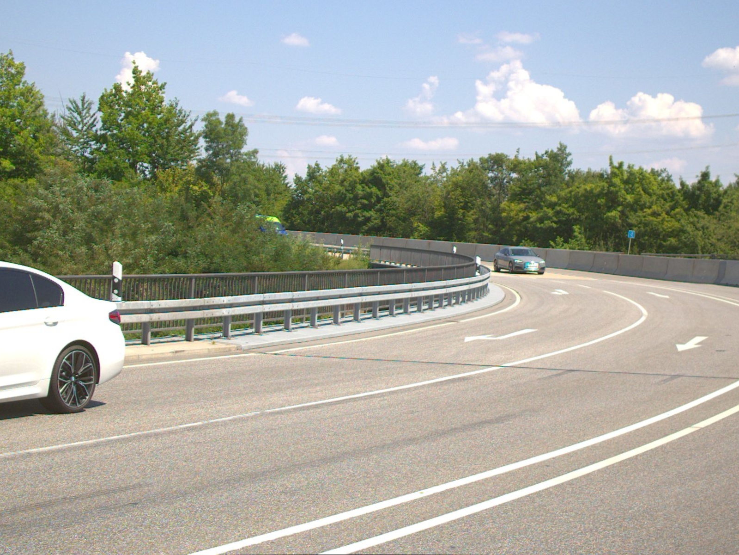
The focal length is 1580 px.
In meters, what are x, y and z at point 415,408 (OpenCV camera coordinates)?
(0.50, 1.39, 17.02)

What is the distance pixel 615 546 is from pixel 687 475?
3295 mm

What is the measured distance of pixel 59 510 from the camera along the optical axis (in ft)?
32.2

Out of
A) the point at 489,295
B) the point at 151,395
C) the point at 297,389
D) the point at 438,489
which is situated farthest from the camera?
the point at 489,295

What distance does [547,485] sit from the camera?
11.4 m

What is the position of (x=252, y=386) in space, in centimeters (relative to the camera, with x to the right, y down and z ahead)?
(-140, 129, 1885)

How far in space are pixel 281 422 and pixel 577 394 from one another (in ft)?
16.8

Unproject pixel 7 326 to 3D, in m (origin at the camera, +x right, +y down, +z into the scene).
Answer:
(-3.27, 0.44, 14.26)

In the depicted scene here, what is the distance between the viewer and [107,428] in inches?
566

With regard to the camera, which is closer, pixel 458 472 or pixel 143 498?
pixel 143 498

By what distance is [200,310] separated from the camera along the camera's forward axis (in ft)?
80.1

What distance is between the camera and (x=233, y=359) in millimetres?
22898

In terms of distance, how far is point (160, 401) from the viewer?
55.0 feet

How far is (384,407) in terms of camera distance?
1693 centimetres

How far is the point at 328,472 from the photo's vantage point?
11781mm

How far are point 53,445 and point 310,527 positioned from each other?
14.1ft

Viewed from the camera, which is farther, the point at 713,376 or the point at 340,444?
the point at 713,376

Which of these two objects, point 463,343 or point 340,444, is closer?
point 340,444

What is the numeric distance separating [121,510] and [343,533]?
152cm

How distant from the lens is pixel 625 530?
9.54 meters

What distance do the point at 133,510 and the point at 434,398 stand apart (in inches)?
335

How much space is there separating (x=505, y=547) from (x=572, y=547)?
0.41 meters

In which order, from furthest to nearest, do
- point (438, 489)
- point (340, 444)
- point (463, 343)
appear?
1. point (463, 343)
2. point (340, 444)
3. point (438, 489)
